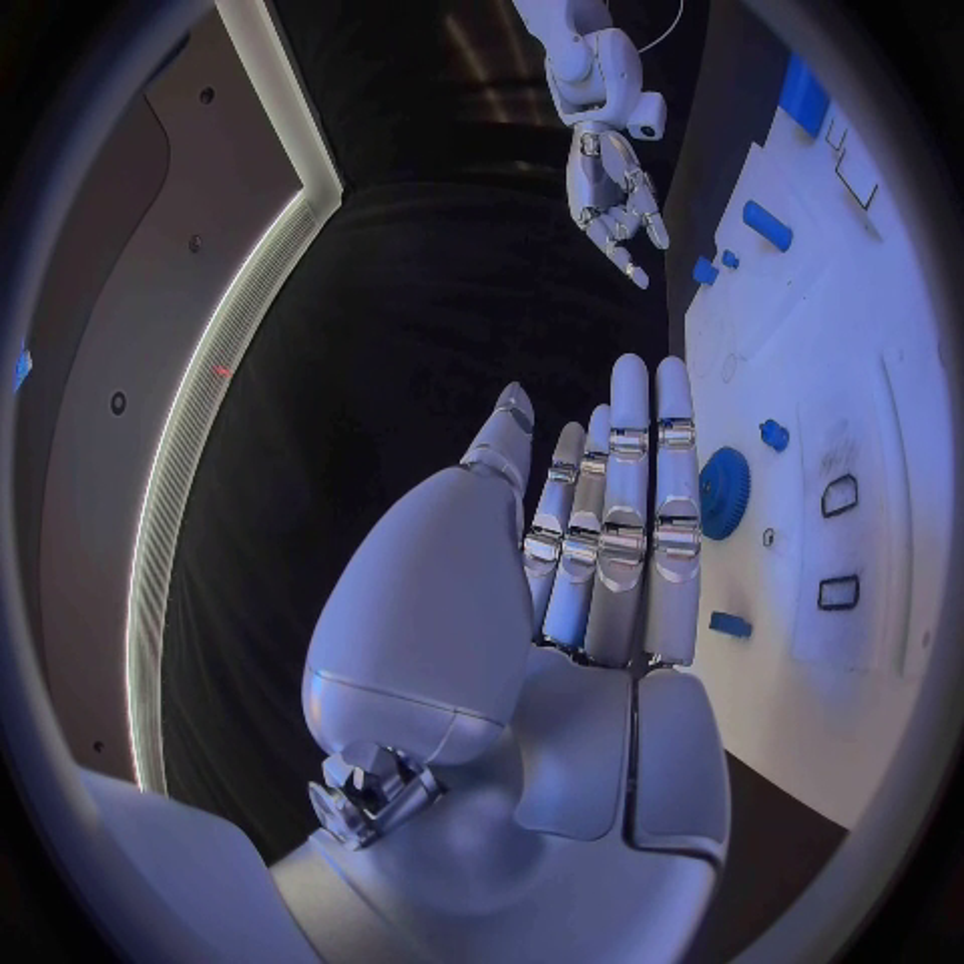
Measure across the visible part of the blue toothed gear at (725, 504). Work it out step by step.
Real span ≈ 5.7 cm
Endpoints: (725, 448), (725, 537)
Span in the image = 537 - 448 = 89 px
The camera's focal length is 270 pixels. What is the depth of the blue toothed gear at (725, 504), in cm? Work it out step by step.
Distance = focal length * real span / span in the image = 270 * 5.7 / 89 = 17.3 cm
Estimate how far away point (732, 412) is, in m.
0.182
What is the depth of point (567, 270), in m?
0.731
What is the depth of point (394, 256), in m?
0.836
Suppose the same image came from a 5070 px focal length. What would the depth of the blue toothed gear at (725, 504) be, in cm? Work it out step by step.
Distance = focal length * real span / span in the image = 5070 * 5.7 / 89 = 324.7 cm
